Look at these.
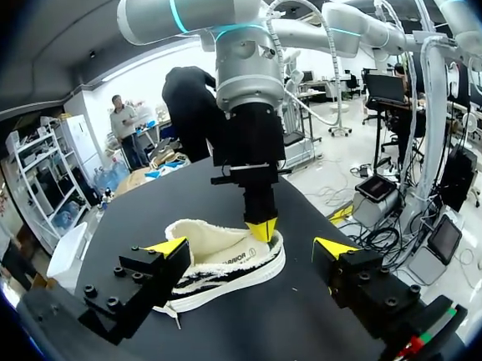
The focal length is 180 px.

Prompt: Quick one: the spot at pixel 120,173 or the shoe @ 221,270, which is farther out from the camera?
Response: the spot at pixel 120,173

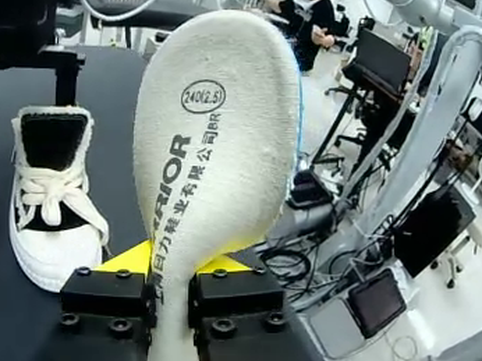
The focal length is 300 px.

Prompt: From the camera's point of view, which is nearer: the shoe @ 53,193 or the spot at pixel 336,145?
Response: the shoe @ 53,193

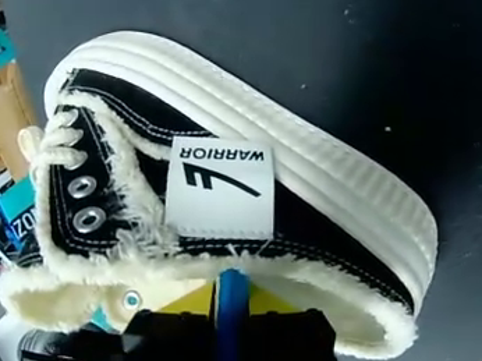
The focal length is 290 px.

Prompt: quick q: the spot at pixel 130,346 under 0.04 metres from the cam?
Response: no

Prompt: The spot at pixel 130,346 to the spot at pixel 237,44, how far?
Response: 0.12 metres

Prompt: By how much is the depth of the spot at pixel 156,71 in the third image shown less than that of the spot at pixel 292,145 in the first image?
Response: 1.62 metres

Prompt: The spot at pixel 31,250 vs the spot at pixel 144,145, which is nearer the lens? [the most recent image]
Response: the spot at pixel 31,250

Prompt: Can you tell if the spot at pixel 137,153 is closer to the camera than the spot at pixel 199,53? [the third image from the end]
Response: yes

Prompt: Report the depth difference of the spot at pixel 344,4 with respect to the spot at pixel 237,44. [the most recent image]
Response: -0.04 metres

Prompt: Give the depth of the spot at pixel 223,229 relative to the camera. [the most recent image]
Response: 0.09 metres

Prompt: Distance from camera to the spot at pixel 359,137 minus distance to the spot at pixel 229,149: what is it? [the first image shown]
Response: 1.98 metres

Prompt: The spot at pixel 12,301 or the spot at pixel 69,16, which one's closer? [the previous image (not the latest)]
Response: the spot at pixel 12,301

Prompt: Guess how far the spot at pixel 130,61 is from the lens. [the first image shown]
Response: 2.98 metres

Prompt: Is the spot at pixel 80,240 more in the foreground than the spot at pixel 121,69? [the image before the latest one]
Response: yes

